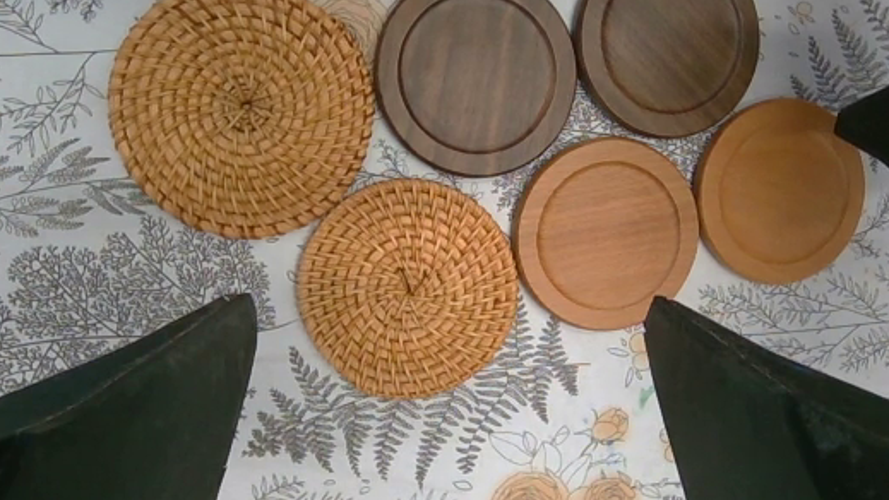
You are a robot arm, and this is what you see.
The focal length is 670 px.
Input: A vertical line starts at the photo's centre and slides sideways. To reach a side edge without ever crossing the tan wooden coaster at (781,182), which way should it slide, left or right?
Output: left
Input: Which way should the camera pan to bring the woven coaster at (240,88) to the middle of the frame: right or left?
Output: left
